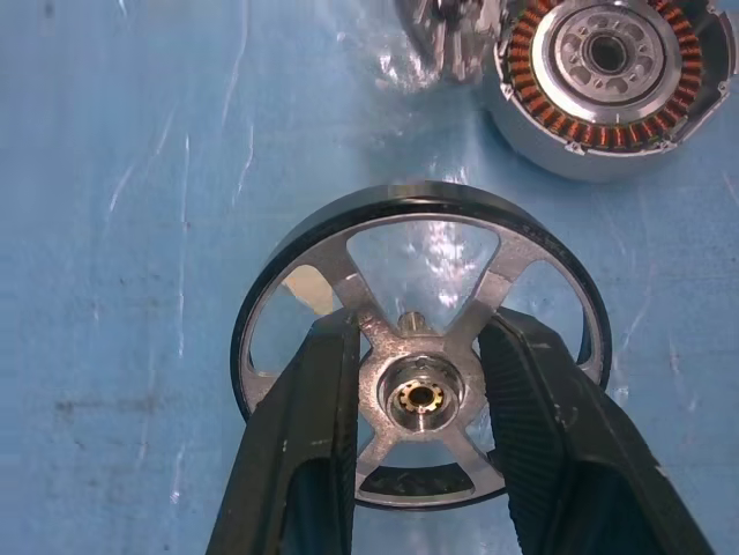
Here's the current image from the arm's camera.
1. I'd like the distance from the camera to the spot at (426,139).
It's 207 mm away.
2. Tell me the distance between the camera and the spot at (612,269).
Somewhere near 194 mm.
3. distance from camera to the spot at (110,483)?
Around 193 mm.
4. If you measured straight from the spot at (110,483) to the spot at (174,197) with a ruler, what would you get?
I'd say 130 mm.
